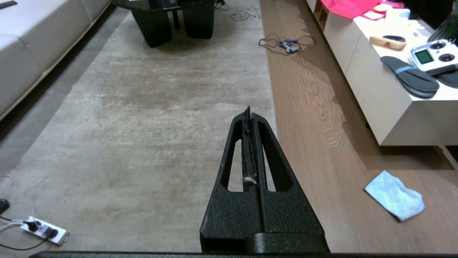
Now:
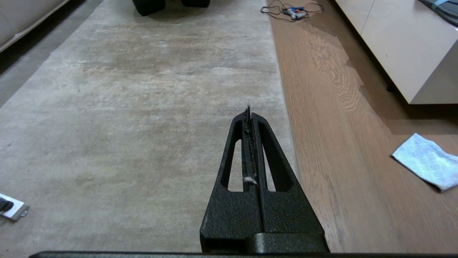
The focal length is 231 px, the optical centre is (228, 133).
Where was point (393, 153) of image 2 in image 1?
[366, 187]
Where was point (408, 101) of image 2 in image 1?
[379, 143]
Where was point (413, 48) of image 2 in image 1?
[382, 100]
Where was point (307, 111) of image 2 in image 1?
[296, 147]
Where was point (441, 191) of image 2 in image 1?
[400, 221]
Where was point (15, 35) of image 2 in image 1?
[43, 73]
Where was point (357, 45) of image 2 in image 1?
[343, 81]
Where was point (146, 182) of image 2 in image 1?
[163, 212]
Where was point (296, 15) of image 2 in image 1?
[290, 49]
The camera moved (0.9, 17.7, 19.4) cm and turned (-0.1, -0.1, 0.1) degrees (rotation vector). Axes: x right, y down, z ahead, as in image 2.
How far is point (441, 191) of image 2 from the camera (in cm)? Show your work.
Same point in image 1: (400, 221)
Lens distortion: small
Corrected for the turn = (400, 221) rotated by (0.1, 0.1, -0.1) degrees = (401, 220)
Disparity in x = 401 - 441 = -40 px
Pixels from centre = 401 - 228 = 173 px
Depth = (focal length * move right - pixels from centre * move ahead) / disparity = (231 * 0.9 - 173 * 19.4) / (-40) = (207.9 - 3356.2) / (-40) = -3148.3 / (-40) = 78.7 cm
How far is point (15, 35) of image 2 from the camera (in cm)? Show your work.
Same point in image 1: (43, 73)
Lens distortion: small
Corrected for the turn = (43, 73) rotated by (0.1, 0.1, -0.1) degrees = (43, 73)
Disparity in y = 73 - 35 = 38 px
Pixels from centre = 73 - 133 = -60 px
Depth = (focal length * move down - pixels from centre * move ahead) / disparity = (231 * 17.7 - (-60) * 19.4) / 38 = (4088.7 - (-1164)) / 38 = 5252.7 / 38 = 138.2 cm
